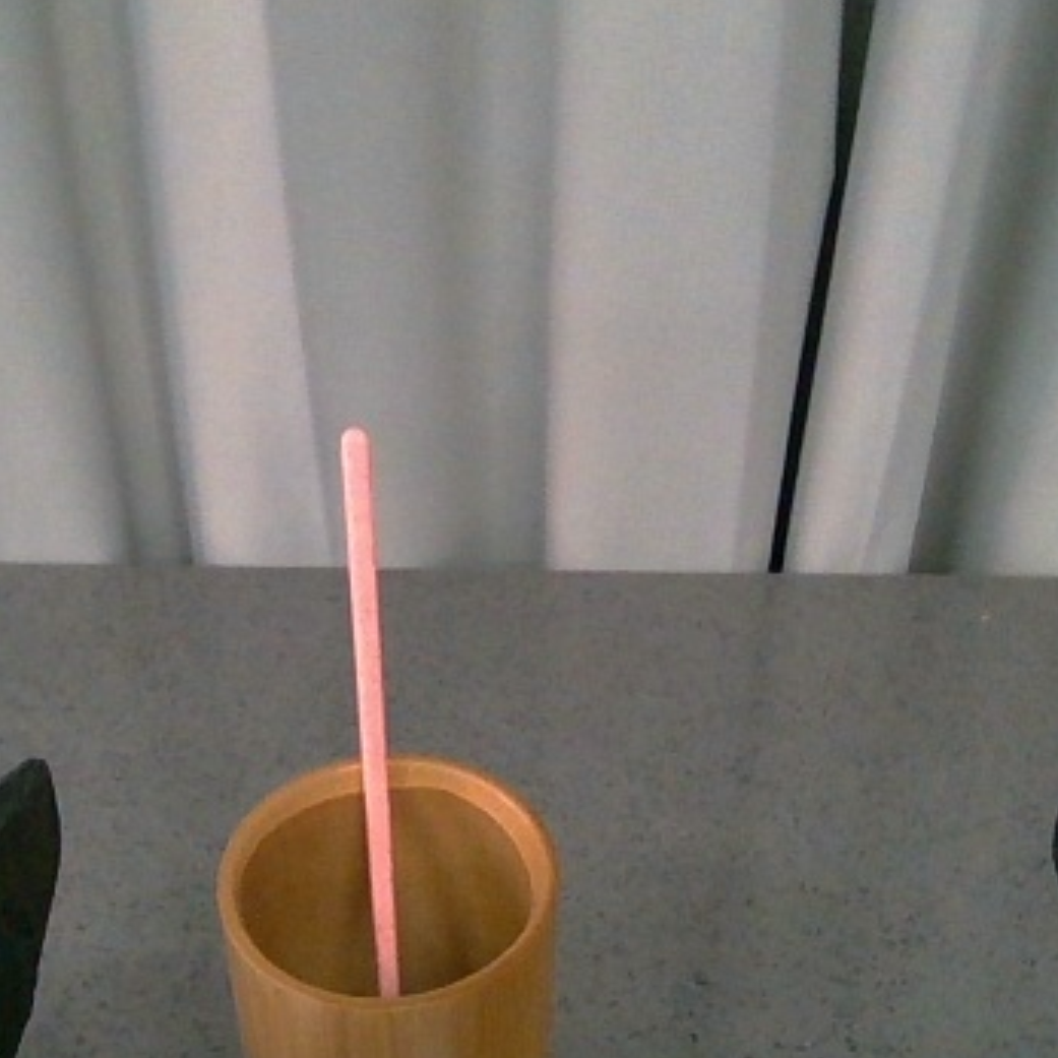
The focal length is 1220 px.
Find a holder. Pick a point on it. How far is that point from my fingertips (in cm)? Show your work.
Where the fingertips would meet: at (530, 797), depth ≈ 10.0 cm
Holder: at (388, 1044), depth ≈ 25.9 cm
Forward = object depth - fingertip depth = 25.9 - 10.0 = 15.9 cm
Right of the fingertips ≈ -1.8 cm
Down from the fingertips ≈ 8.9 cm
Distance = sqrt(forward^2 + right^2 + down^2) = sqrt(15.9^2 + (-1.8)^2 + 8.9^2) = 18.3 cm
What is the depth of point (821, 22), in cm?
50.7
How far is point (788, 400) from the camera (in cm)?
60.8
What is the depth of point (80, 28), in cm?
54.7
